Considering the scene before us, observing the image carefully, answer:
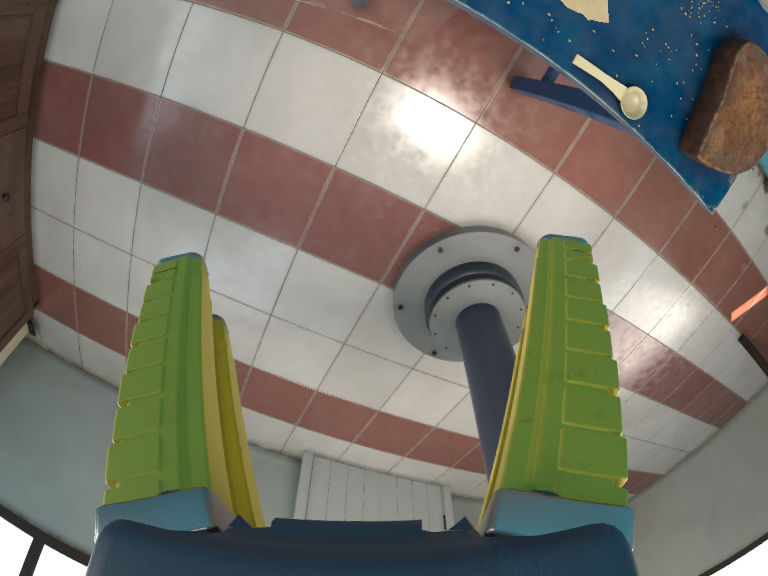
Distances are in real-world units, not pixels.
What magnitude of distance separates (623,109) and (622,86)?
0.93 inches

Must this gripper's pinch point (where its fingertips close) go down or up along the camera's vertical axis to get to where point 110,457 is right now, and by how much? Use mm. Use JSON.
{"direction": "down", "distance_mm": 34}

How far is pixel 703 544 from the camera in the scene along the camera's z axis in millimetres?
1652

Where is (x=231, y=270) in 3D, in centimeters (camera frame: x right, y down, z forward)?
(-52.4, -6.0, 125.8)

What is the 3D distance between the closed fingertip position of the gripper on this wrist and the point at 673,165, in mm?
375

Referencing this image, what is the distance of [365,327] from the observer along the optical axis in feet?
4.565

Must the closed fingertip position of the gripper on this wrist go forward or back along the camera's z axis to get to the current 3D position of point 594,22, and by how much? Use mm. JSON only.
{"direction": "forward", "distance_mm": 99}

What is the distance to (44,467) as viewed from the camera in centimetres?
112.0

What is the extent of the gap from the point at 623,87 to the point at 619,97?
1.1 centimetres

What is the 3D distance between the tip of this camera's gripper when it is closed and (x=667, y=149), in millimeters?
364

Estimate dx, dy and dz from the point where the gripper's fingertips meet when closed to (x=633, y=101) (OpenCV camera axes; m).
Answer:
(0.240, -0.176, 0.134)

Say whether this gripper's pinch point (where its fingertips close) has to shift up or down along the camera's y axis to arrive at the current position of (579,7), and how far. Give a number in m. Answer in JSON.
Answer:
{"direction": "up", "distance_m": 0.240}

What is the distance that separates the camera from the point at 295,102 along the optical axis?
961 millimetres

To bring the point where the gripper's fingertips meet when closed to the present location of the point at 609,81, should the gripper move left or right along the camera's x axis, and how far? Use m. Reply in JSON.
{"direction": "right", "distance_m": 0.205}

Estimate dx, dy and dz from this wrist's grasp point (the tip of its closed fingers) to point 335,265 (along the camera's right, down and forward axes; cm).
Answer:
(-15.3, -7.4, 110.3)

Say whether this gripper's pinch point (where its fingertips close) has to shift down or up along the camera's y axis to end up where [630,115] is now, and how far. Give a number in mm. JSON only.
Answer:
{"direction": "up", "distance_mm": 162}

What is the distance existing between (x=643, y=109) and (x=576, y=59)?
8.5cm

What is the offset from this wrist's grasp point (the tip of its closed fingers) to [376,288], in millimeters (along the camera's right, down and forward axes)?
(-20, 1, 1152)

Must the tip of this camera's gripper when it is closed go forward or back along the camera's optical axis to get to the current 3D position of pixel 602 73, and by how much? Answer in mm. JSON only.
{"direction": "forward", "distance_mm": 118}

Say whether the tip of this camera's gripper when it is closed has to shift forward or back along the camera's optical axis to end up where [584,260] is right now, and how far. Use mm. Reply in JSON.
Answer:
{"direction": "back", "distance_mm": 33}
